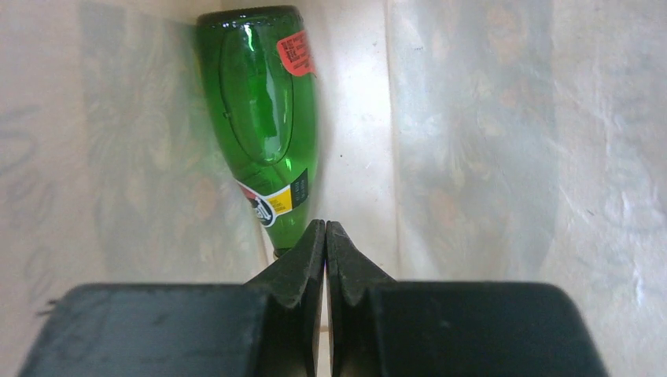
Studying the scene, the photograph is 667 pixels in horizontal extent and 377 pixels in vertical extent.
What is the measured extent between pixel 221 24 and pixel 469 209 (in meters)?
0.236

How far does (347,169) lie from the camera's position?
27.7 centimetres

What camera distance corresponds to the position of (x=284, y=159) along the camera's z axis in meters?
0.219

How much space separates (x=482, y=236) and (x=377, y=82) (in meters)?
0.161

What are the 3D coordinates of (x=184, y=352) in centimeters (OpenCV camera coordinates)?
(-1.3, 1.4, 2.9)

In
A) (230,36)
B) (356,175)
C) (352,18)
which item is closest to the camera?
(230,36)

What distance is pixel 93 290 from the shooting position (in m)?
0.033

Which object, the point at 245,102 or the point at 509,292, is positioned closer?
the point at 509,292

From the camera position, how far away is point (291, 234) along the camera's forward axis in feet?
0.821

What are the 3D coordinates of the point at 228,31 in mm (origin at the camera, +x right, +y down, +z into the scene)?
(-57, -87, 189)

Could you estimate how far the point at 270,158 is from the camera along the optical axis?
0.713 feet

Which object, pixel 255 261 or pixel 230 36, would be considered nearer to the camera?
pixel 230 36

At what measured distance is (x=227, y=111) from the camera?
0.686 feet

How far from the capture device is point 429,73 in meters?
0.252

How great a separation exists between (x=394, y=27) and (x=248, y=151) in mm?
134

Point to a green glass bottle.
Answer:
(264, 126)

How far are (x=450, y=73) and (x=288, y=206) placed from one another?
15.4 cm

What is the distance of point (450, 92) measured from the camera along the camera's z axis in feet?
0.844
